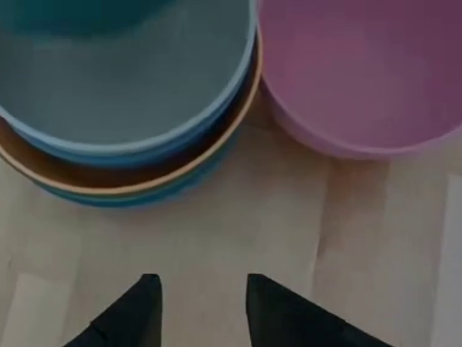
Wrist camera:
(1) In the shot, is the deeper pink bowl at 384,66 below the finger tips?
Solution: No.
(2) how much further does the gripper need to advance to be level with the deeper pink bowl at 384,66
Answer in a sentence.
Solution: That'd be 21.3 cm.
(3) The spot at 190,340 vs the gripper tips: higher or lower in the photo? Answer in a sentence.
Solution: In the photo, the spot at 190,340 appears lower than the gripper tips.
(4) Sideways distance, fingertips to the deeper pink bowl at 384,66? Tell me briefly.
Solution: Probably 14.4 cm right.
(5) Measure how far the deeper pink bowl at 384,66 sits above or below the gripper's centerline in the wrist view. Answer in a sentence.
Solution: Moving 6.6 cm up aligns it.
